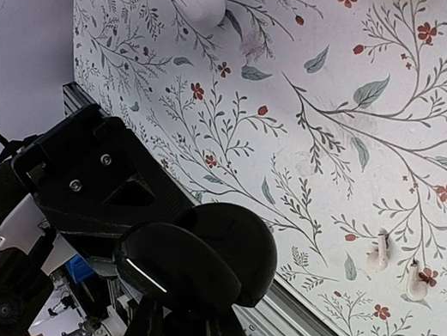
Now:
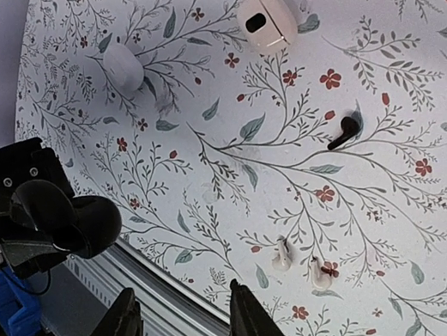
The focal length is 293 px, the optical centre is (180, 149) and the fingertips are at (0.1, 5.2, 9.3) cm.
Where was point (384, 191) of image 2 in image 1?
out of view
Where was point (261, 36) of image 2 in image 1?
out of view
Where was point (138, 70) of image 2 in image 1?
[218, 2]
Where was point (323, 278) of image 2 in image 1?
[419, 286]
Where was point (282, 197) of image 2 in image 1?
[395, 185]
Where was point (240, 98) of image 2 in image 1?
[358, 50]
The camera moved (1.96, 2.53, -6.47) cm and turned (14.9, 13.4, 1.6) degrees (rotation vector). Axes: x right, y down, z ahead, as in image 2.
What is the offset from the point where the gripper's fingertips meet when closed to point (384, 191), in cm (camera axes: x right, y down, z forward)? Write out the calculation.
Same point in image 1: out of view, so can't triangulate
Estimated depth ≈ 19.6 cm
Right of the camera ≈ 16.5 cm
Down from the camera ≈ 3.4 cm
Offset = (right, down, depth) - fingertips = (16.5, 3.4, 19.6) - (0.1, 5.2, 9.3) = (16.4, -1.8, 10.3) cm
If I closed now, would that point be between the fingertips? no
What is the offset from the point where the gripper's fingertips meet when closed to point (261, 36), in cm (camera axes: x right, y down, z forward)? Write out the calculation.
Same point in image 1: out of view, so can't triangulate
Estimated depth ≈ 21.9 cm
Right of the camera ≈ 6.5 cm
Down from the camera ≈ -9.1 cm
Offset = (right, down, depth) - fingertips = (6.5, -9.1, 21.9) - (0.1, 5.2, 9.3) = (6.4, -14.3, 12.6) cm
If I closed now, would that point be between the fingertips? no
